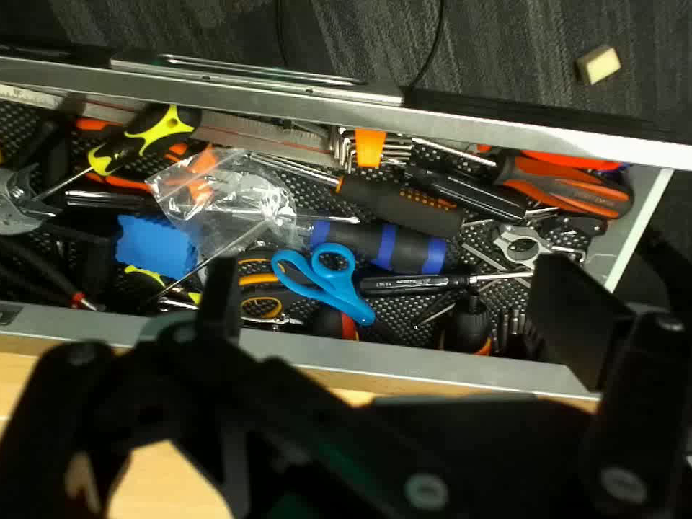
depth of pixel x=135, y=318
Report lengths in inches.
18.1 in
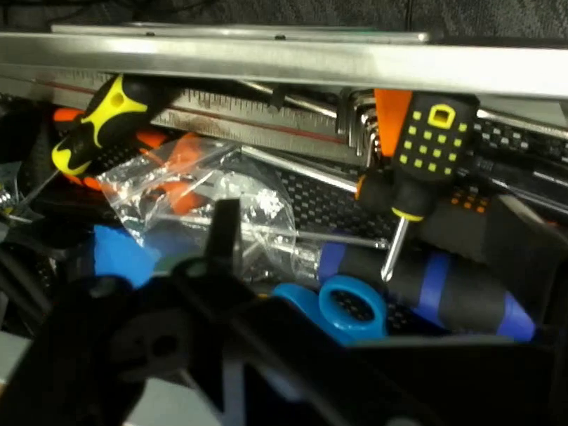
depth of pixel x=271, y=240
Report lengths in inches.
13.7 in
